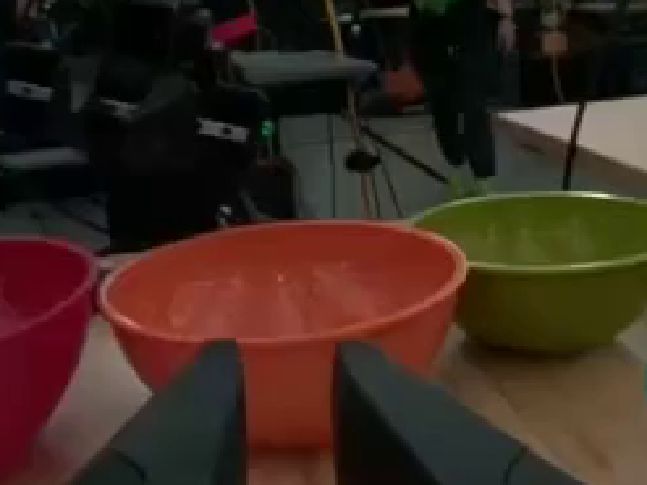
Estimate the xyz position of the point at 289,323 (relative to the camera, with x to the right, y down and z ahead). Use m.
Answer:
(-0.025, 0.055, 0.585)

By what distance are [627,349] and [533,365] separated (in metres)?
0.065

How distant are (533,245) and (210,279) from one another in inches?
10.06

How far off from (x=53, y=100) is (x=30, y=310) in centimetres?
14.2

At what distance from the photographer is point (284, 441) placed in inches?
18.71

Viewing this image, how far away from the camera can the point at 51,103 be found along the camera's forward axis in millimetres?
551

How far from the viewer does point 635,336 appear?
60.9 centimetres

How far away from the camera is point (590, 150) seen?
41.72 inches

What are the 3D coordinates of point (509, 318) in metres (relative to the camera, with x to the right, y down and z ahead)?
(0.114, 0.048, 0.559)

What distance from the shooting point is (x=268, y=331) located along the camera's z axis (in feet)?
1.909

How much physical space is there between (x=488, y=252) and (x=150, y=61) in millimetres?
299

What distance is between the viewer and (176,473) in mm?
69

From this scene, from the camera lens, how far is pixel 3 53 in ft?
1.867

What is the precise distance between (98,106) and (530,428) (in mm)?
333

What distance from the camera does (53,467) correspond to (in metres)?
0.475

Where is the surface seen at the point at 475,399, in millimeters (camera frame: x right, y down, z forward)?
(89, 95, 533)

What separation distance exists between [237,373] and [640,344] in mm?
544

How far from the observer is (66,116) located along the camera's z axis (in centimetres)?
55.5
